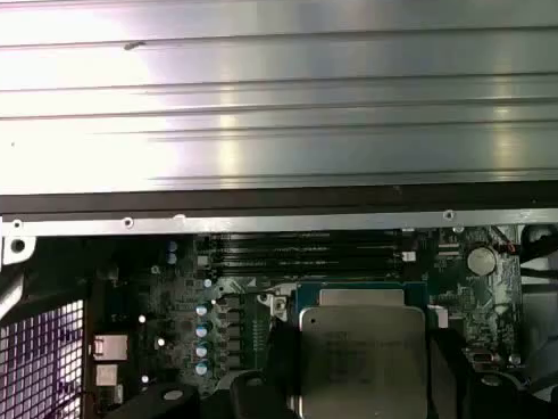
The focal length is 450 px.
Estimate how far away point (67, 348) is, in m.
0.285
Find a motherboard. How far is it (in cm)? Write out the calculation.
Location: (197, 305)
Endpoints: (96, 325), (519, 287)
Size in pixels = √((519 − 96)² + (325 − 287)²) = 425 px
Actual size ≈ 30.8 cm
Depth = focal length × actual size ÷ size in pixels = 450 × 30.8 ÷ 425 = 32.6 cm
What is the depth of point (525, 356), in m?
0.324
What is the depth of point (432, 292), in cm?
33.1
